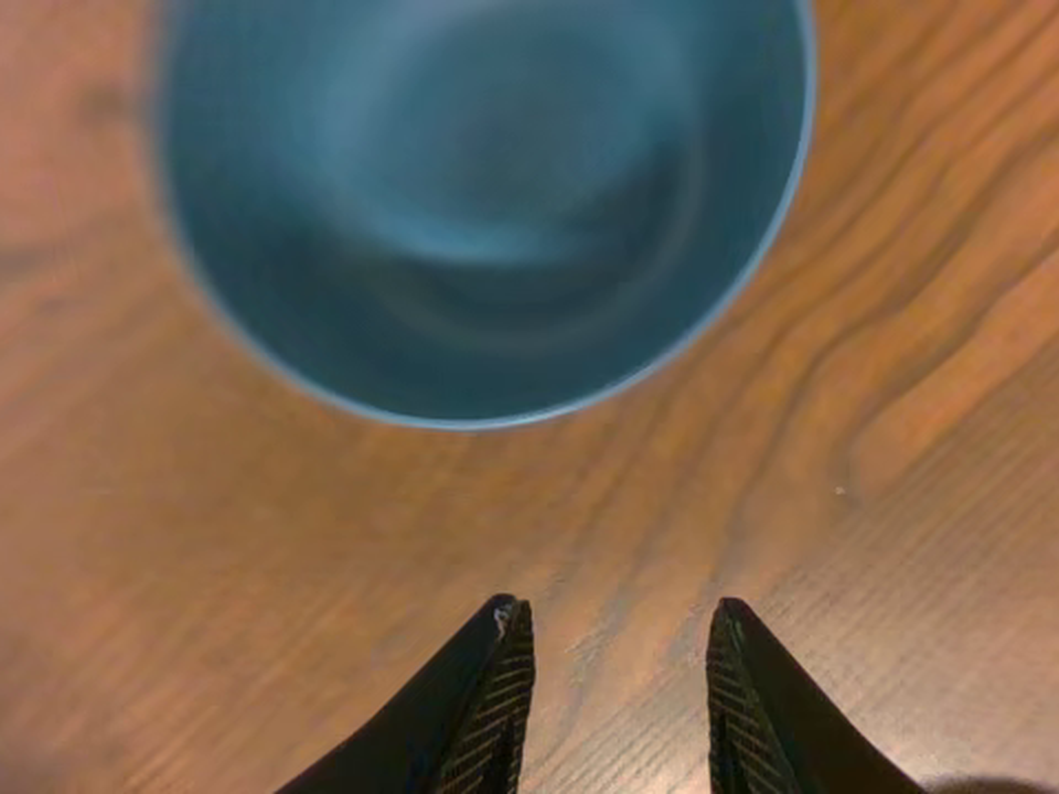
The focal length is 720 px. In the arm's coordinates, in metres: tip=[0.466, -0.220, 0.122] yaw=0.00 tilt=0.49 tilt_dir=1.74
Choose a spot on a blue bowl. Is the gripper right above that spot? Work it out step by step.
Blue bowl: pixel (477, 177)
Where the gripper would land: (650, 524)
Gap right in the image ≈ -0.057 m
Gap up in the image ≈ 0.113 m
Image right, in the arm's axes = (cos(yaw), sin(yaw)) = (cos(0.00), sin(0.00)) = (1.000, 0.000)
Image up, in the arm's axes = (-sin(yaw), cos(yaw)) = (0.000, 1.000)
Move = gap right × image right + gap up × image up = -0.057 × (1.000, 0.000) + 0.113 × (0.000, 1.000) = (-0.057, 0.113) m
New position = tip + move = (0.466, -0.220) + (-0.057, 0.113) = (0.409, -0.107) m
Length of the move = √((-0.057)² + 0.113²) = 0.127 m
Lined up (within 0.02 m)? 0.127 ≥ 0.02, so no
